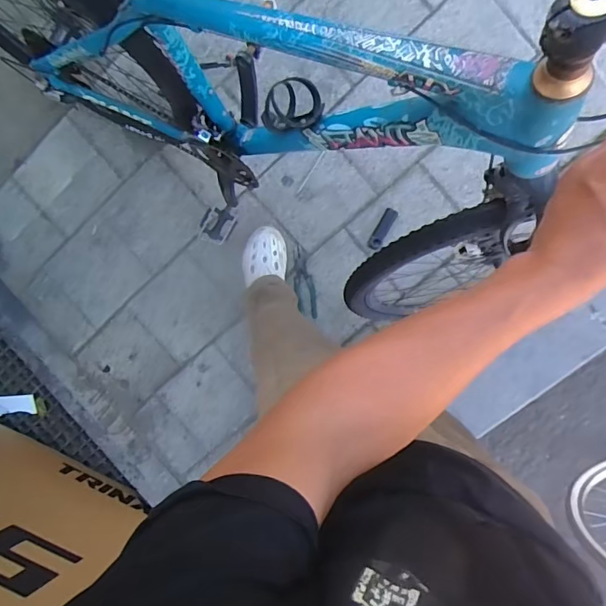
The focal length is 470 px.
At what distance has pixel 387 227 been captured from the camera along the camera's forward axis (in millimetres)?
1178

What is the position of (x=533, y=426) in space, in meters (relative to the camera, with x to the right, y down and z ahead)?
(0.646, 0.351, 1.349)

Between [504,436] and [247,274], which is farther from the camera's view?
[504,436]

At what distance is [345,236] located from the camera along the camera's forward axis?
1.197 meters

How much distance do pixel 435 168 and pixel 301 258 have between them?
38.9 centimetres

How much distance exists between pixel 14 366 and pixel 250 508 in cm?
117.3

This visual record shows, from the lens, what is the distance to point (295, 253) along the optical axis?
1.192 metres

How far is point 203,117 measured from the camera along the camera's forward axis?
3.013 feet

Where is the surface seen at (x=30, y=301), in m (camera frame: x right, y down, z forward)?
(-0.707, -0.004, 1.170)

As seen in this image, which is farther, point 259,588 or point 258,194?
point 258,194

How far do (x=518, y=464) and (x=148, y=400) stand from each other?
1.073 metres

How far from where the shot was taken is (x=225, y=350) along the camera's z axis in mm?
1181

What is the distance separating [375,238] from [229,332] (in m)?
0.434

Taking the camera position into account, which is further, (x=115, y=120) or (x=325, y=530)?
(x=115, y=120)

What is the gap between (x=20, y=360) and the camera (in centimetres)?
117.4

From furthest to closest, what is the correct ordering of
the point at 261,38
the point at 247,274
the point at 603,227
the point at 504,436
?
the point at 504,436 > the point at 247,274 > the point at 261,38 > the point at 603,227

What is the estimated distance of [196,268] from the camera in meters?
1.196

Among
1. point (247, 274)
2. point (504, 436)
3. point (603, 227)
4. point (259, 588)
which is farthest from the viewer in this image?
point (504, 436)

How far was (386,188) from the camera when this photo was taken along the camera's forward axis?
1.192 m

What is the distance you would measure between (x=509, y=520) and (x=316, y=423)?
18.7 centimetres

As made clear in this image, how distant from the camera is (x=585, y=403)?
4.396ft

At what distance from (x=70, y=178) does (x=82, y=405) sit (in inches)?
24.96

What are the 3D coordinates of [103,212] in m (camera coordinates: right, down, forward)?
(-0.532, -0.240, 1.227)
